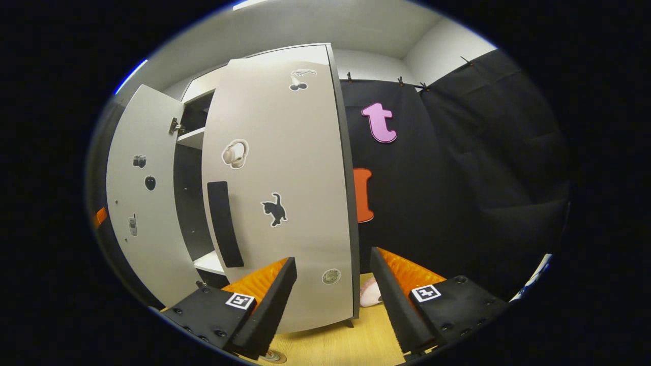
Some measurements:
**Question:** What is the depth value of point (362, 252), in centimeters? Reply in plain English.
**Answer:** Point (362, 252) appears at a camera distance of 88.5 cm.

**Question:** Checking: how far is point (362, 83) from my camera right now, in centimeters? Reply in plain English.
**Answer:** Point (362, 83) lies at roughly 89.6 cm from the camera.

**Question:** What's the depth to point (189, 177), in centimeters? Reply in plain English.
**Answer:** In this image, the depth of point (189, 177) is roughly 42.0 cm.

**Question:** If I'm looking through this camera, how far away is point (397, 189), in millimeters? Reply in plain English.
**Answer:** Looking through the camera, point (397, 189) is about 884 mm away.

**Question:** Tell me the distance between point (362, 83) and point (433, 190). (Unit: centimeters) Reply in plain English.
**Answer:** distance from point (362, 83) to point (433, 190) is roughly 94.1 cm

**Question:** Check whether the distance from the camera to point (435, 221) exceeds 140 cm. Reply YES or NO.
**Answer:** NO

